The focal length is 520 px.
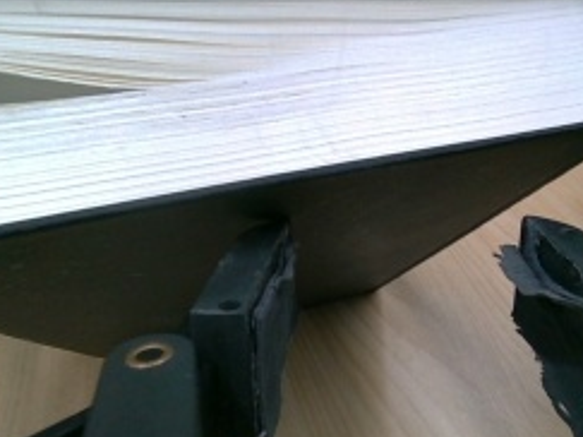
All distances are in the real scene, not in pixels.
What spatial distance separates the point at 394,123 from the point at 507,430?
179mm

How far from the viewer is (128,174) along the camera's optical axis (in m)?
0.09

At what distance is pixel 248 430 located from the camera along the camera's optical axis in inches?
2.99

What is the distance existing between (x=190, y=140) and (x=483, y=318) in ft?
0.75

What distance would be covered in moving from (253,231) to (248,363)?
0.03 m

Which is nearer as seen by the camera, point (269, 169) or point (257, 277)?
point (257, 277)

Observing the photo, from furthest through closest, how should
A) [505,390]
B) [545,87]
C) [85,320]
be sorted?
[505,390] → [85,320] → [545,87]

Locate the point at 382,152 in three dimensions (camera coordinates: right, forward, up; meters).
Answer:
(0.020, 0.112, 0.014)

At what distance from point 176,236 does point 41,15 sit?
5.8cm

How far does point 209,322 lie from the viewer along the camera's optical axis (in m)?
0.07

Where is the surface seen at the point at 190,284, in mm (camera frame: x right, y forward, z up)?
(-30, 166, -20)

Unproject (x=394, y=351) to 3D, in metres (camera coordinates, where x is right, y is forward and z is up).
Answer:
(0.053, 0.263, -0.068)

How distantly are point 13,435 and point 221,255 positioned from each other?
171 millimetres

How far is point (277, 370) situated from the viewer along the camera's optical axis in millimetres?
87

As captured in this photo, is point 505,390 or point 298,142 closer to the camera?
point 298,142

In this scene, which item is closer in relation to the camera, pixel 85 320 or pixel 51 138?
pixel 51 138

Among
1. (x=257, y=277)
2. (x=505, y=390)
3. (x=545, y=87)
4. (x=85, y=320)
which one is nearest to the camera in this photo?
(x=257, y=277)

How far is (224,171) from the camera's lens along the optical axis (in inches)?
4.09

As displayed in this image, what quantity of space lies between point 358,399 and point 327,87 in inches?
6.80

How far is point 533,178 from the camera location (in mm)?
148

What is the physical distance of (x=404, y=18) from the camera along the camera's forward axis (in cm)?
10.5

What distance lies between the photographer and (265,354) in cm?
7.9

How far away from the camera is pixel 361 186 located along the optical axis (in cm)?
12.0
